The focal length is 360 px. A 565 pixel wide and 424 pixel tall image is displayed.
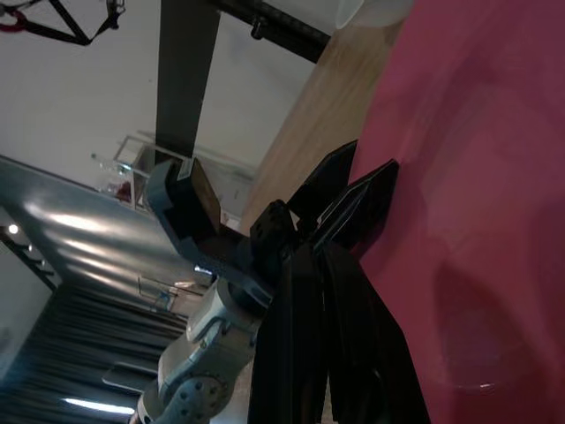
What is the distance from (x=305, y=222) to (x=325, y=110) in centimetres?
26.4

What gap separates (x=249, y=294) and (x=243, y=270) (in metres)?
0.025

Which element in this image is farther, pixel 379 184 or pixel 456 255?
pixel 379 184

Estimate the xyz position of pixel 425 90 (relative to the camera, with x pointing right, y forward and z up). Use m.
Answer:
(0.061, 0.148, 0.048)

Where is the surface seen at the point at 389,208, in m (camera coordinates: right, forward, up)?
(0.052, 0.169, -0.001)

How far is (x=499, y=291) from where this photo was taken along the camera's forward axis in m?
0.097

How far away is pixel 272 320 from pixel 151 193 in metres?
0.133

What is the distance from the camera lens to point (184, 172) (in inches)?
7.66

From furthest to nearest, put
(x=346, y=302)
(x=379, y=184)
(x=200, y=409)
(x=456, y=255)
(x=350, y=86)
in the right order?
(x=350, y=86) → (x=200, y=409) → (x=379, y=184) → (x=456, y=255) → (x=346, y=302)

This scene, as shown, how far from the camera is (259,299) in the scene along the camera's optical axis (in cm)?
21.7

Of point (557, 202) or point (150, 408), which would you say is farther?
point (150, 408)

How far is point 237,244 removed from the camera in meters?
0.224

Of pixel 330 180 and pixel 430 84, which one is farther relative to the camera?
pixel 330 180

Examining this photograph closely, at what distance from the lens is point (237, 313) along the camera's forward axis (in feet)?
0.770

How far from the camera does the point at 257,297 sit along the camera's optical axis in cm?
21.7

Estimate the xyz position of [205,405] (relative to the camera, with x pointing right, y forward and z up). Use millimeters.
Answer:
(-53, 254, -143)

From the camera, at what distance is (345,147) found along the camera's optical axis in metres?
0.215

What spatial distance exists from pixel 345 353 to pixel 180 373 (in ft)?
0.731

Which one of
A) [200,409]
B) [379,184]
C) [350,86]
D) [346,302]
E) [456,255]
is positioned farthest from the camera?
[350,86]

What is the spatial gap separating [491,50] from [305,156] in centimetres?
34.7

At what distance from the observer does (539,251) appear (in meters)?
0.092

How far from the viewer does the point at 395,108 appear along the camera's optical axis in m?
0.168
